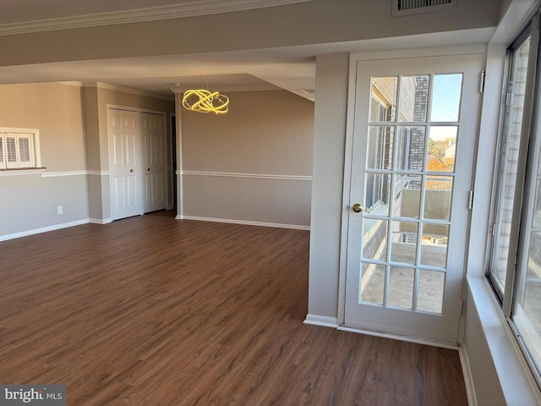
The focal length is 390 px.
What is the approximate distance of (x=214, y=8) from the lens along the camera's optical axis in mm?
2752

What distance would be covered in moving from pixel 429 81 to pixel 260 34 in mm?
1186

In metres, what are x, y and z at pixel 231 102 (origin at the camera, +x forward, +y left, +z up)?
(6.78, 0.69, 1.76)

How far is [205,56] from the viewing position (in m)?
2.94

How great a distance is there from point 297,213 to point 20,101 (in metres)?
4.47

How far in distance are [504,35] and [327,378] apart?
2262 millimetres

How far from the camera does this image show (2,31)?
3.45m

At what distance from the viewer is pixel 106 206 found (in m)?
6.79

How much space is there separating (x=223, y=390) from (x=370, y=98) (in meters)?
2.13

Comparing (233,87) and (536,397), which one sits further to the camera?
(233,87)

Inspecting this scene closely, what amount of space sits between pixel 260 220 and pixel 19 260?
362 cm

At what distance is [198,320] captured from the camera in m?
3.09

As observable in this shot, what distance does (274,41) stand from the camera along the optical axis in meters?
2.64

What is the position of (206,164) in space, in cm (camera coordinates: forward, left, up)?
(706, 117, 70)

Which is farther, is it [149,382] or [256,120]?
[256,120]

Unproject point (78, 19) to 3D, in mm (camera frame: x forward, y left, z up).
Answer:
(3131, 1559, 1484)

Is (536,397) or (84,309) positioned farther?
(84,309)

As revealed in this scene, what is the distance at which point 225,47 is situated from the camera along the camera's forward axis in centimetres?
277

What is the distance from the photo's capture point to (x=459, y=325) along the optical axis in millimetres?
2682

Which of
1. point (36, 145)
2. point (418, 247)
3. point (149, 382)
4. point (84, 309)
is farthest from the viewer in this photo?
point (36, 145)

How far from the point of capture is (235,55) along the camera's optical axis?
2891 mm

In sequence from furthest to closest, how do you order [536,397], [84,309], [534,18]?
[84,309] > [534,18] > [536,397]

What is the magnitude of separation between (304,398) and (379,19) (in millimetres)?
2282
